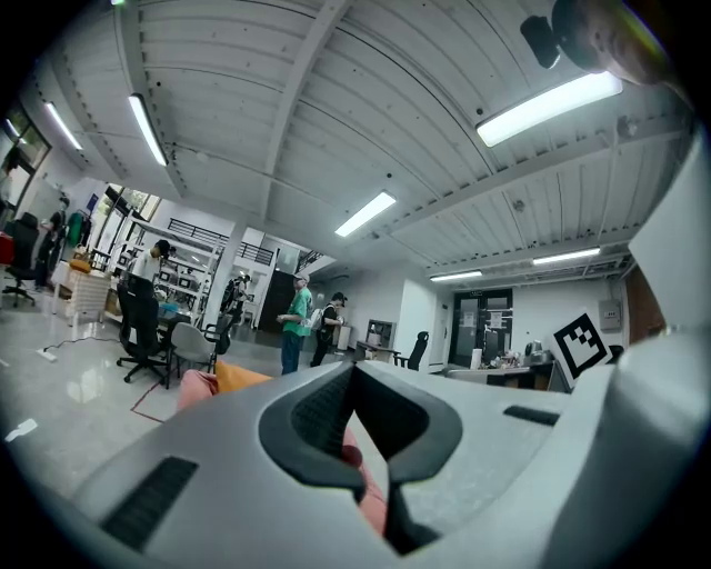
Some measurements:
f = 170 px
What distance separates point <389, 353> from the camera (feet)? A rough figure will do. Use a full sentence. Point <389, 353> lies at roughly 11 ft from the camera.
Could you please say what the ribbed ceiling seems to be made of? Painted corrugated metal, it seems.
Guess how far point <287, 229> is from the lens. Give it in feet. A rough figure will do. Use a full sentence. Looking through the camera, point <287, 229> is about 11 ft away.
Measure how far the spot at <240, 376> and point <287, 229> are from each other. Give it in feet. A rough figure will do. Use a full sentence. The Euclidean distance from the spot at <240, 376> to point <287, 229> measures 12 ft.
Camera distance of point <309, 173> (feet)? A rough figure will do. Use a full sentence. Point <309, 173> has a depth from the camera of 6 ft.
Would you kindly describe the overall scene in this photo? This is a wide fisheye view of a bright indoor workspace, seen past a grey and black gripper in the foreground. Several people are standing in the background among office chairs, desks and shelves. Long lights hang from a pale ribbed ceiling, and the floor on the left is shiny.
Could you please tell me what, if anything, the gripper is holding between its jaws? The gripper doesn't appear to be holding anything.
